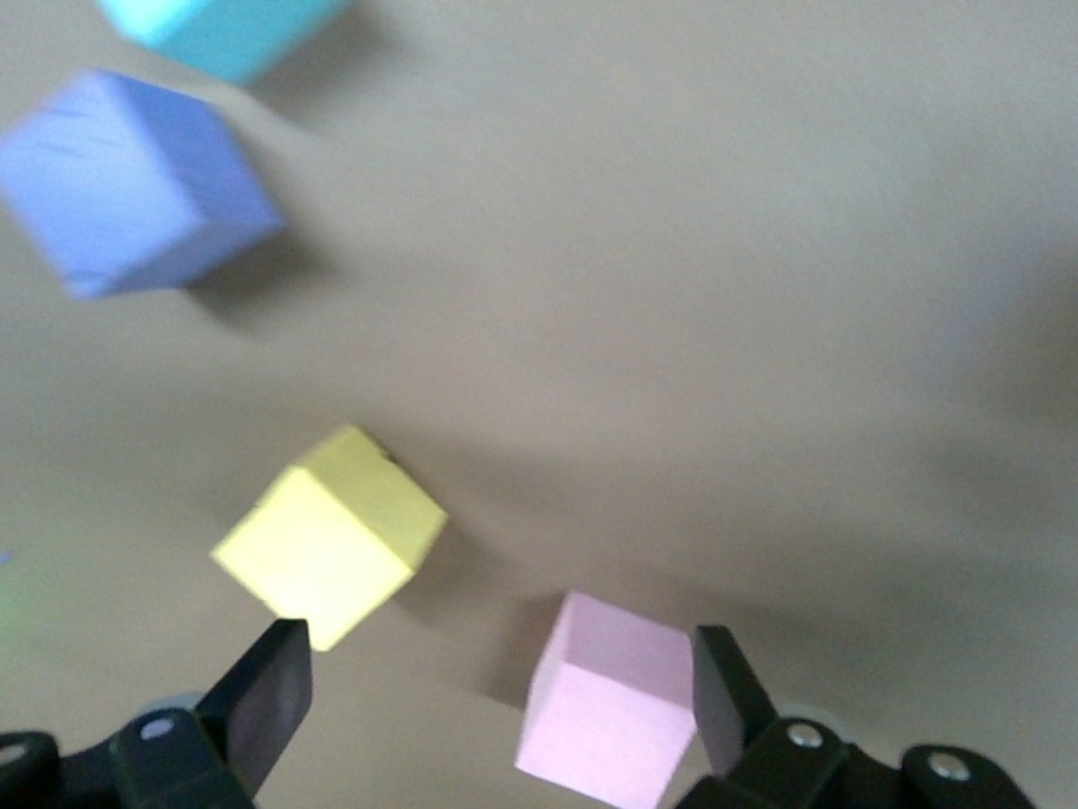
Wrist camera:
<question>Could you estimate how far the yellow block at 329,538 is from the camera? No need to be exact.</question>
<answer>about 10 in</answer>
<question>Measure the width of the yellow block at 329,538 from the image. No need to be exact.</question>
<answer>about 3 in</answer>
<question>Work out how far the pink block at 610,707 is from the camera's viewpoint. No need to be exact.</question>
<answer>about 10 in</answer>
